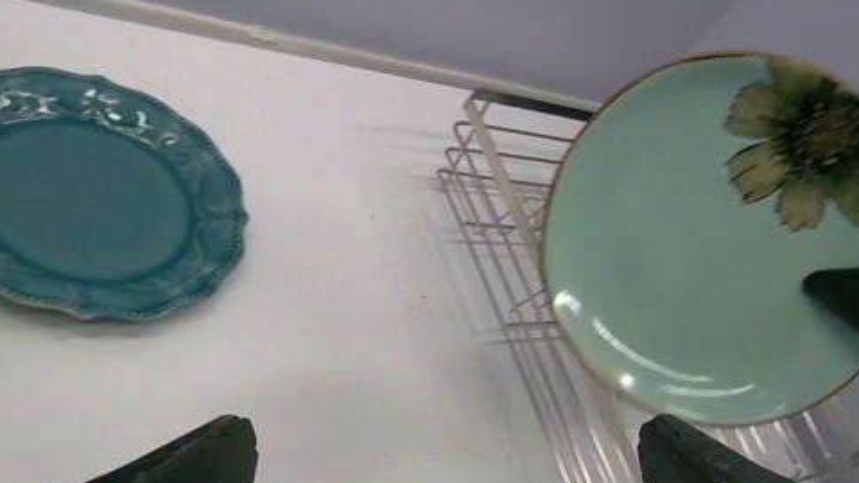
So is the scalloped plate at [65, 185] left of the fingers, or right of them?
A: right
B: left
B
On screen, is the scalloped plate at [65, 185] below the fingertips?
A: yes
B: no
B
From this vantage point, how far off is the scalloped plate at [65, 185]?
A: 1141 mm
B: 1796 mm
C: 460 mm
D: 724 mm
C
